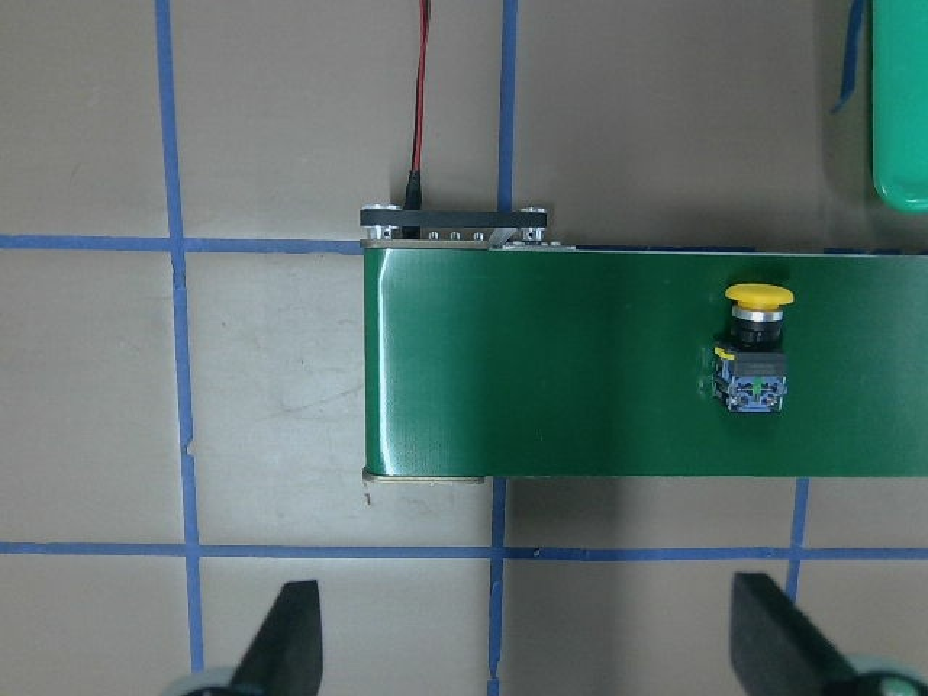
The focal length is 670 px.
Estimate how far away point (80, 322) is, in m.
0.497
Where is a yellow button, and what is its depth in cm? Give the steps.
Pixel: (751, 296)
Endpoints: (728, 297), (793, 297)
Span in the image = 793 - 728 = 65 px
Physical span ≈ 3.9 cm
Depth = focal length * physical span / span in the image = 670 * 3.9 / 65 = 40.2 cm
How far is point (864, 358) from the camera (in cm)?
44.3
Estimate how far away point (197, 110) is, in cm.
47.4
